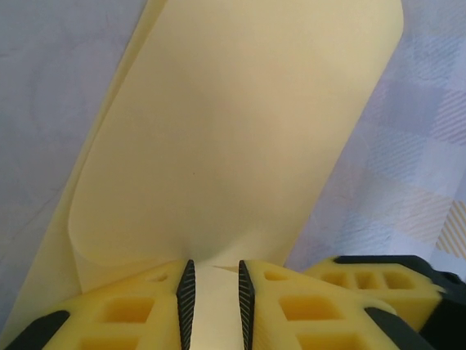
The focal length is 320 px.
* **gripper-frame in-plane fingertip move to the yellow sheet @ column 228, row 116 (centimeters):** 0.4 right / 4.4 up
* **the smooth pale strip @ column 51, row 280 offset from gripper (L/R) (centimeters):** 3.3 left
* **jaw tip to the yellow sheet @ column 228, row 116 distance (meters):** 0.046
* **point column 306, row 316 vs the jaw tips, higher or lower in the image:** lower
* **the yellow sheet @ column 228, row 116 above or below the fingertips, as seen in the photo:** above
